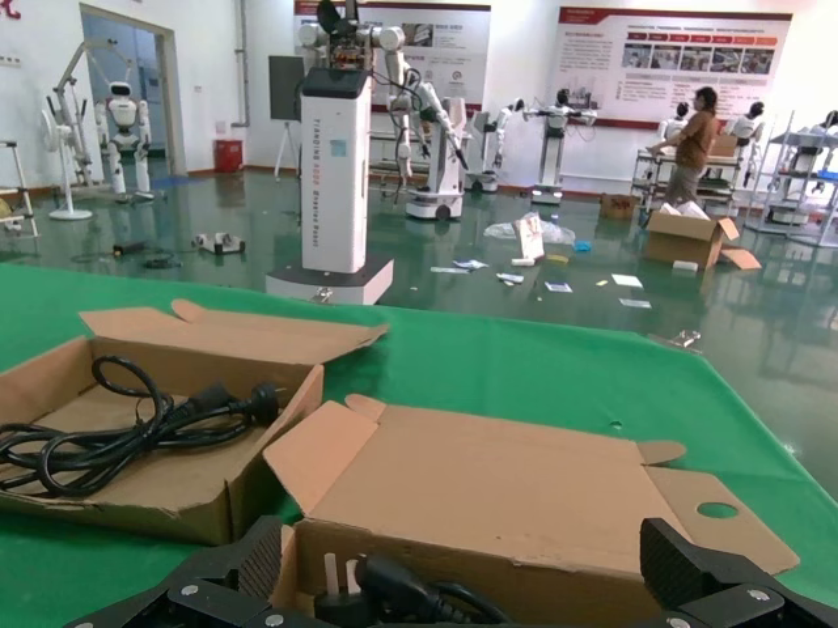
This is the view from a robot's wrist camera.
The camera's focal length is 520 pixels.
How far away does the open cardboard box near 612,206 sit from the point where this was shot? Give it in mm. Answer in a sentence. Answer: The estimated depth of the open cardboard box near 612,206 from the camera is 6260 mm.
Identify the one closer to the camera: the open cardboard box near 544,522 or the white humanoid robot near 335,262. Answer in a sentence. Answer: Between the white humanoid robot near 335,262 and the open cardboard box near 544,522, the nearer to the camera turns out to be the open cardboard box.
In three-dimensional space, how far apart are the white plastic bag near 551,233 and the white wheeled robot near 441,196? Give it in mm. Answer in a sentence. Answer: The segment joining the white plastic bag near 551,233 and the white wheeled robot near 441,196 has a length of 1253 mm.
